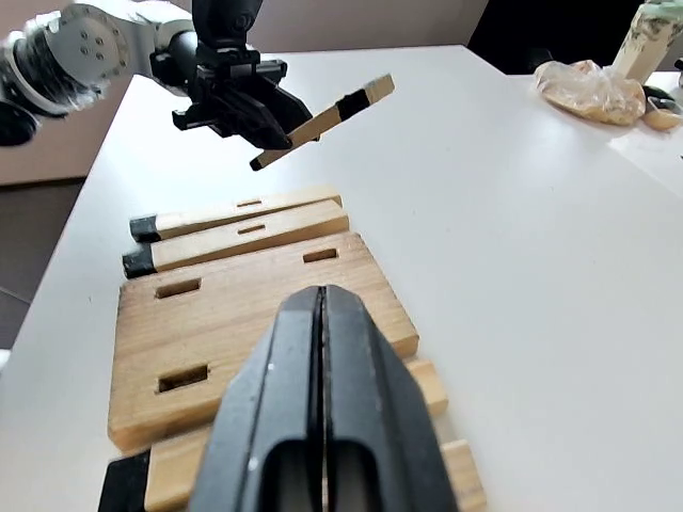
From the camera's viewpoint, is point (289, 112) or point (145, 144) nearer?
point (289, 112)

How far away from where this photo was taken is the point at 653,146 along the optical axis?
51.5 cm

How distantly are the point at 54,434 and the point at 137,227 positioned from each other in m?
0.202

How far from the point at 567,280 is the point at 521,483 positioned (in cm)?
20.7

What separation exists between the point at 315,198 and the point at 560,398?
30.1 cm

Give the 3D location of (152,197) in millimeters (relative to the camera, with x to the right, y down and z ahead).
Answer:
(-230, -96, 408)

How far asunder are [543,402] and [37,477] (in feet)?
1.190

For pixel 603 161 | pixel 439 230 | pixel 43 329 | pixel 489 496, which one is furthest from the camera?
pixel 603 161

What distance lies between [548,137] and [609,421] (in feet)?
1.520

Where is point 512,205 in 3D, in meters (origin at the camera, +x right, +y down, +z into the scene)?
(0.222, -0.086, 0.406)

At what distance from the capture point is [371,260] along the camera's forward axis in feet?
0.995

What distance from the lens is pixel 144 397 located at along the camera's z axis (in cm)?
22.1

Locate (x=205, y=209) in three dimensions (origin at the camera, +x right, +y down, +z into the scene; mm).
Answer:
(-147, -73, 368)

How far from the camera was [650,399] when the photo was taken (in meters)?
0.246

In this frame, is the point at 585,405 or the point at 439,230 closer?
the point at 585,405

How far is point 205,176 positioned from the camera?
438 millimetres

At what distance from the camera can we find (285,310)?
8.0cm

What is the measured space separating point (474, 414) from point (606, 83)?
67.4cm

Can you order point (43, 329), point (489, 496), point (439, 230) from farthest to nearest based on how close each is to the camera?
point (439, 230) → point (43, 329) → point (489, 496)

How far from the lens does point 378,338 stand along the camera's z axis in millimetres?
71

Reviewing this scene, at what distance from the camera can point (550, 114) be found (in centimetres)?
58.0

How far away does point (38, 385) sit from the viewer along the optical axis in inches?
9.98

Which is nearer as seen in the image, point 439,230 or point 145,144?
point 439,230
